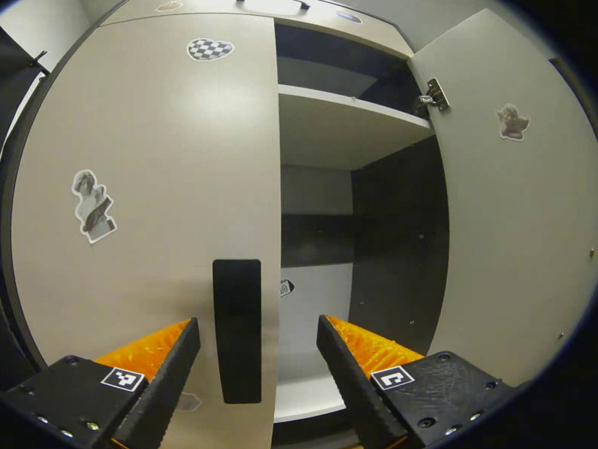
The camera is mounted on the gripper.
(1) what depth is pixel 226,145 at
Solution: 15.9 centimetres.
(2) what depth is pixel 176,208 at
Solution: 14.4 centimetres.
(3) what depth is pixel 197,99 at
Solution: 15.2 centimetres.
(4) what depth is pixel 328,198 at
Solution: 48.0 centimetres.
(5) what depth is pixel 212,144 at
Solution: 15.5 centimetres.
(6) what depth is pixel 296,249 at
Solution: 46.4 centimetres.
